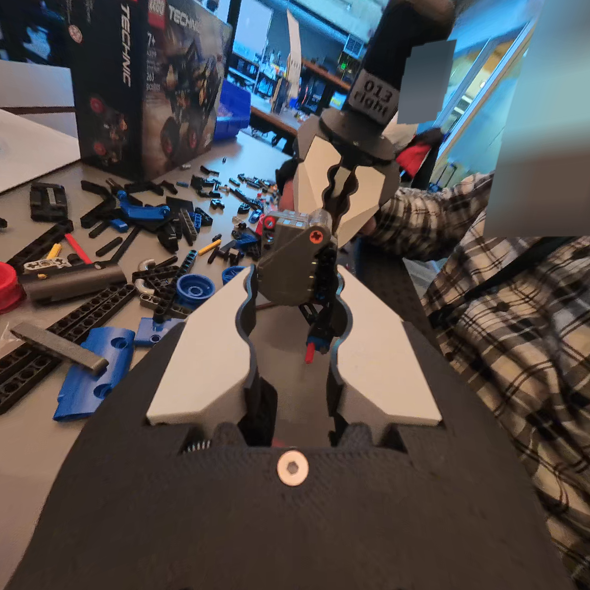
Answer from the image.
Report the depth value at the grey block assembly near x=290, y=263. A rough figure will do. Tell me briefly.
Answer: Roughly 0.13 m from the viewpoint.
For my depth test, please say which of the blue wheel near x=193, y=286 and the spot at pixel x=69, y=151 is the farther object. Tell me briefly.
Answer: The spot at pixel x=69, y=151 is deeper.
Relative to the camera, is the grey table near x=222, y=163 nearer than the spot at pixel x=137, y=408? Reply YES or NO.
Answer: NO
What's the depth of the spot at pixel x=88, y=12 in this frame? A rough figure will do. Tell me briefly.
Answer: About 0.22 m from the camera.
